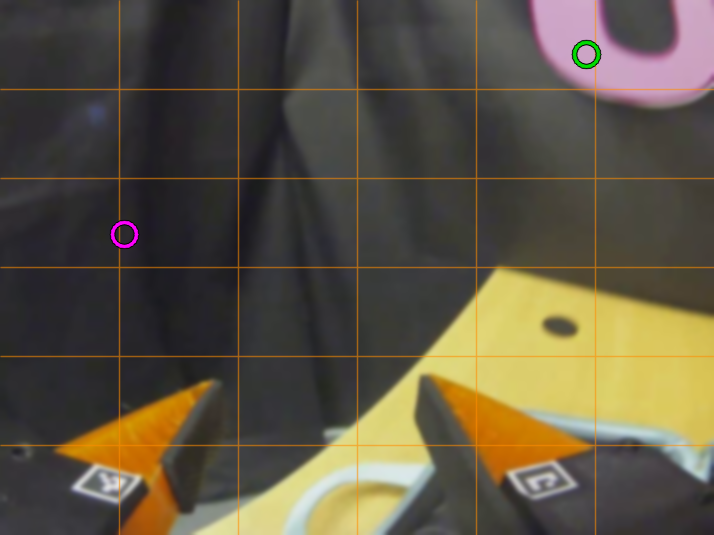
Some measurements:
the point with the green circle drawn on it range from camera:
9.7 in
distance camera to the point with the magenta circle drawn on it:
17.2 in
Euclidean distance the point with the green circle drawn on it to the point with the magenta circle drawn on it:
21.9 in
